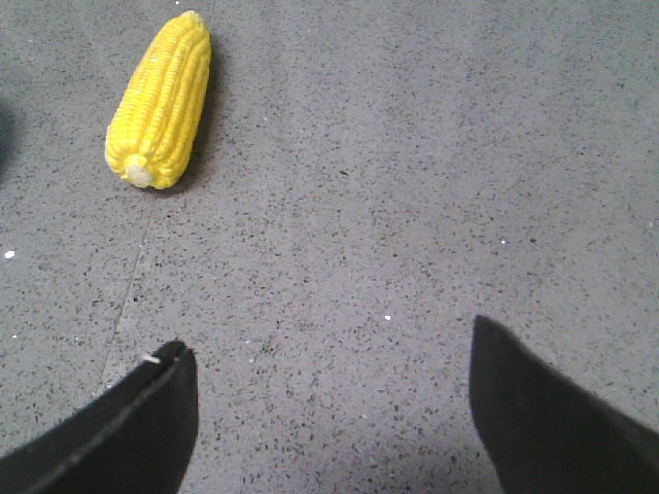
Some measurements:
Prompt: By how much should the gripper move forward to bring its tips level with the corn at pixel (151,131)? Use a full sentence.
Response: In the gripper's forward direction, the gap from the tips to the corn at pixel (151,131) measures 21.0 centimeters.

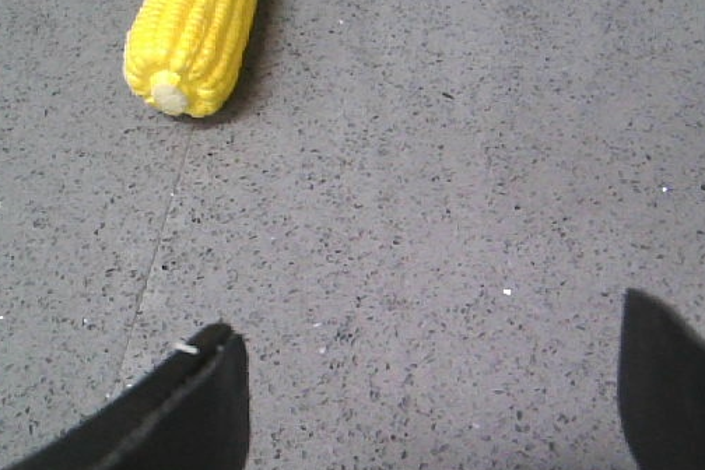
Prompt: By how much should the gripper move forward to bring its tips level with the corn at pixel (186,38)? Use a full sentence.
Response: In the gripper's forward direction, the gap from the tips to the corn at pixel (186,38) measures 21.0 centimeters.

